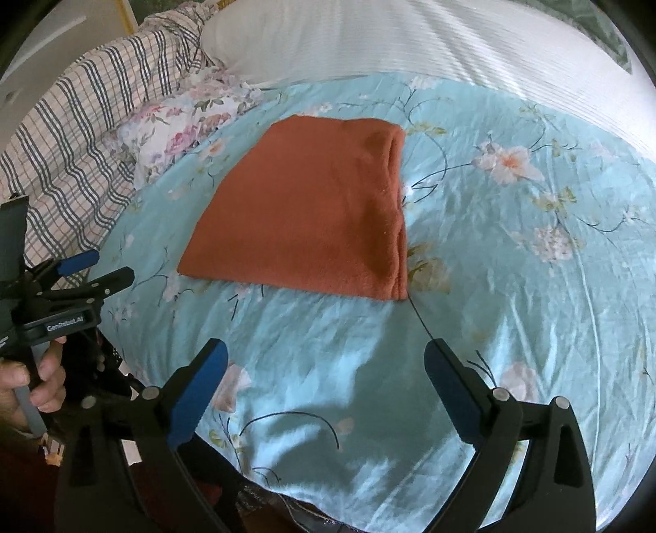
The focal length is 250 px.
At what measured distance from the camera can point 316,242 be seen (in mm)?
217

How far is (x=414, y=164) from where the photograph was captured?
0.996ft

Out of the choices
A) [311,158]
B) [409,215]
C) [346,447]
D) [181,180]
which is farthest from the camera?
[181,180]

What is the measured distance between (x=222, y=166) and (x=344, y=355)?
16.50 inches

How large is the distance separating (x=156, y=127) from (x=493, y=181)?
29.06 inches

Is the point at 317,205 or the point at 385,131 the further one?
the point at 385,131

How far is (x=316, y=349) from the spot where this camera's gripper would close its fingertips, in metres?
0.065

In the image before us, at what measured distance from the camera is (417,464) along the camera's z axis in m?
0.110

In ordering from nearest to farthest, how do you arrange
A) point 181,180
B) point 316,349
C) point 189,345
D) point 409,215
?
1. point 316,349
2. point 189,345
3. point 409,215
4. point 181,180

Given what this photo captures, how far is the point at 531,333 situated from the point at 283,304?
0.672 ft

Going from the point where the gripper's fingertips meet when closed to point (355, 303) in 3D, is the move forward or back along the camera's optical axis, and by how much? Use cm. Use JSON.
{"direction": "forward", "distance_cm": 8.2}

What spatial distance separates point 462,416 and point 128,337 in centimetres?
35.6

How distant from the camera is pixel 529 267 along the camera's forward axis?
0.161 meters

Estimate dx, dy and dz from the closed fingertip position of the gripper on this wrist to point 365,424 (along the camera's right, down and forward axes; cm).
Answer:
(2.6, 6.8, 1.8)

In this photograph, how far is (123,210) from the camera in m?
0.464

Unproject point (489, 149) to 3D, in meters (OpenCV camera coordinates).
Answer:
(0.240, -0.176, 0.280)

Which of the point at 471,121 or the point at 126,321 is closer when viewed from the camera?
the point at 126,321

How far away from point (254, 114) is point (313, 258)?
52.6 centimetres

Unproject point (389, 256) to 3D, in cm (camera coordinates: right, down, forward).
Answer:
(4.9, -1.0, 18.7)

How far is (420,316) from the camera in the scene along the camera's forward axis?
0.185 meters

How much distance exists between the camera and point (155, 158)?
500mm

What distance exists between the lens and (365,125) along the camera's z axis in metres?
0.320

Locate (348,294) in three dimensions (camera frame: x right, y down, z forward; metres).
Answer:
(0.018, 0.019, 0.194)

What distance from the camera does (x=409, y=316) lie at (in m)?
0.190

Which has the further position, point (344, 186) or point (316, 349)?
point (344, 186)

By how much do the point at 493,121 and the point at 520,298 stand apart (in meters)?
0.339

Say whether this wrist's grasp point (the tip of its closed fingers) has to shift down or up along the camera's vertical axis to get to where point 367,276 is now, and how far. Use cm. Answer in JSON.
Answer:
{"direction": "up", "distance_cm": 3.2}
